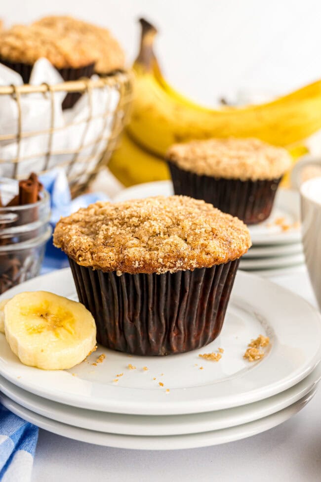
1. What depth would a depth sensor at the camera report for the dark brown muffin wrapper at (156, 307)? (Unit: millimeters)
342
